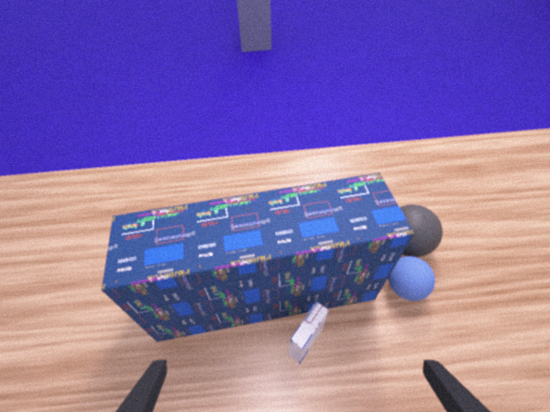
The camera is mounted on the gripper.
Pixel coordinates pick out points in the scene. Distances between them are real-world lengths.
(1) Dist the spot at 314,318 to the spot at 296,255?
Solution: Approx. 7.6 centimetres
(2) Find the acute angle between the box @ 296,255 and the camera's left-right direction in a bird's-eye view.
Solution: Approx. 11°
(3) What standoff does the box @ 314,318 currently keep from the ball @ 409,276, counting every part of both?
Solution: Approx. 7.9 centimetres
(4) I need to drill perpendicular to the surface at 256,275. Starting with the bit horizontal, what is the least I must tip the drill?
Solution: Approx. 0°
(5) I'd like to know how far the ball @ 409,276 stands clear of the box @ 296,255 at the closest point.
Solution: Approx. 1.4 centimetres
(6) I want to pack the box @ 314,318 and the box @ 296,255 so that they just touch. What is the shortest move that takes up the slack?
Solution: Approx. 0.9 centimetres
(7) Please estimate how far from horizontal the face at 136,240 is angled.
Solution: Approx. 0°
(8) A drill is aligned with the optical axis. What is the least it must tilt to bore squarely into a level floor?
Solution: Approx. 37°
